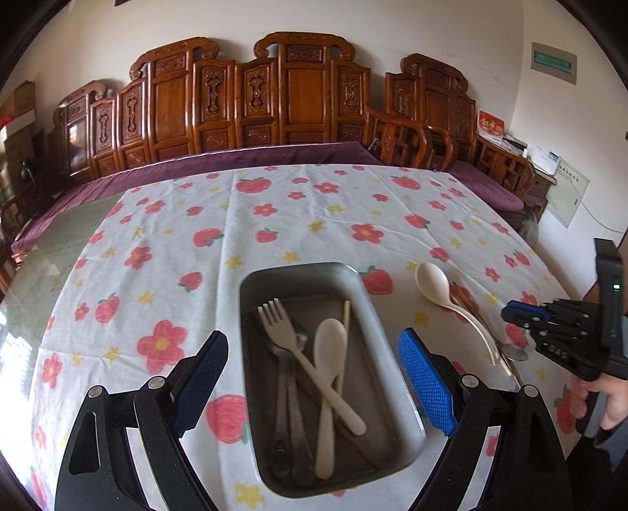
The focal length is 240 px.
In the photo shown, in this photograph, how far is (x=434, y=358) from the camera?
81 mm

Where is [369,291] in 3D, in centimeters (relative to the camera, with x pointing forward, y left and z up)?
(30.5, -7.2, -3.0)

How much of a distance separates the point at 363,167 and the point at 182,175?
0.696 meters

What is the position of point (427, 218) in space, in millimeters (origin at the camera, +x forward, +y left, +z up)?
(450, -233, 100)

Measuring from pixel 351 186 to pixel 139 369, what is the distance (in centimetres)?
52.2

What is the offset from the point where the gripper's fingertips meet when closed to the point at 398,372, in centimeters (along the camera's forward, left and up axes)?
(4.1, -6.8, -4.8)

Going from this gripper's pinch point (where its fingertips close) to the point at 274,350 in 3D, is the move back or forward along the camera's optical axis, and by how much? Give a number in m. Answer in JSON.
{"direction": "forward", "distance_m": 0.090}

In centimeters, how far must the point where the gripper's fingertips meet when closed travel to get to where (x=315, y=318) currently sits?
14.0

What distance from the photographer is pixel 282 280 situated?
10.20 inches

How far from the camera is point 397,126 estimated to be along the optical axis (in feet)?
2.717

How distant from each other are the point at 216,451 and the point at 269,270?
19.0 centimetres

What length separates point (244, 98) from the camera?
3.127 ft

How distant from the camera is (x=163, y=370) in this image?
0.206 m

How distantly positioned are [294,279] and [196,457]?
0.212m

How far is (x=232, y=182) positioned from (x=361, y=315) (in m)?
0.434

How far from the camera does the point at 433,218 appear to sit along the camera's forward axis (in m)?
0.452

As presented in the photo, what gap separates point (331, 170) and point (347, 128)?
0.734 metres

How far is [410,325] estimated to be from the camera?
0.269 meters

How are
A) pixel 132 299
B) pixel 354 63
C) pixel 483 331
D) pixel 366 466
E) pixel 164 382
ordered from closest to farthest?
1. pixel 164 382
2. pixel 366 466
3. pixel 483 331
4. pixel 132 299
5. pixel 354 63

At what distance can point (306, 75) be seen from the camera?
941 mm

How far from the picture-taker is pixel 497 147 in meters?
1.019

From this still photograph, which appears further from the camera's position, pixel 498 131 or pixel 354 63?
pixel 498 131

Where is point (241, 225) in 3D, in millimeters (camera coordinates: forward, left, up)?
(391, 122, 71)

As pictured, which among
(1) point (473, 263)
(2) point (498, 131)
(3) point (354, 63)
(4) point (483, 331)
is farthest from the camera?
(2) point (498, 131)

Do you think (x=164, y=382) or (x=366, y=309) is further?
(x=366, y=309)

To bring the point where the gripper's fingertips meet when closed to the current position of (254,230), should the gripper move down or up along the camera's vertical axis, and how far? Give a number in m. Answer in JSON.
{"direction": "up", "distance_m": 0.095}

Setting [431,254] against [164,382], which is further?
[431,254]
